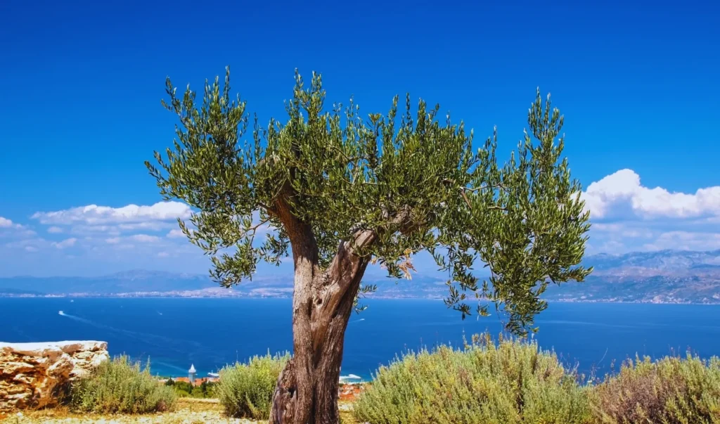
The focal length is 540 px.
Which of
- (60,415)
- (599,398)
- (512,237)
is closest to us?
(512,237)

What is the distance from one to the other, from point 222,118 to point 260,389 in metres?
7.45

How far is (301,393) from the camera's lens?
34.0ft

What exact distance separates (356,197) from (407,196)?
0.89m

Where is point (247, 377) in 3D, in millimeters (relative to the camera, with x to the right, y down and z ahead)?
(-2888, 4228, 13727)

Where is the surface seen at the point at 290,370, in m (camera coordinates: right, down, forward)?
(-1.39, 3.13, 10.62)

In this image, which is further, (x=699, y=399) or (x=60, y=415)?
(x=60, y=415)

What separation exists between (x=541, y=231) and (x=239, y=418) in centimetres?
898

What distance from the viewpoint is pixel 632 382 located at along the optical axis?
33.0ft

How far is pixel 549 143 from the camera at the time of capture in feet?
30.3

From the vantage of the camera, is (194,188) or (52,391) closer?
(194,188)

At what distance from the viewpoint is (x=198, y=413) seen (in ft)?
46.4

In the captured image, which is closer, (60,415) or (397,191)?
(397,191)

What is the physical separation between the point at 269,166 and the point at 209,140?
45.9 inches

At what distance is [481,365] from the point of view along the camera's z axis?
39.7 feet

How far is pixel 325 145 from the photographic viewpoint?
950 centimetres

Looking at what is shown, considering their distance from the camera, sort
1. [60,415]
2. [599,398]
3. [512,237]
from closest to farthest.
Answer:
1. [512,237]
2. [599,398]
3. [60,415]

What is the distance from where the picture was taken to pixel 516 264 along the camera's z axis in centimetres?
870

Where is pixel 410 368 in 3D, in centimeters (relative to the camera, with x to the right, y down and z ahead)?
(121, 379, 1296)

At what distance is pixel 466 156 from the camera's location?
31.8ft

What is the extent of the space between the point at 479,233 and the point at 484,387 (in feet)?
11.8

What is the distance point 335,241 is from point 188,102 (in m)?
4.80

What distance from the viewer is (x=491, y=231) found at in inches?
348
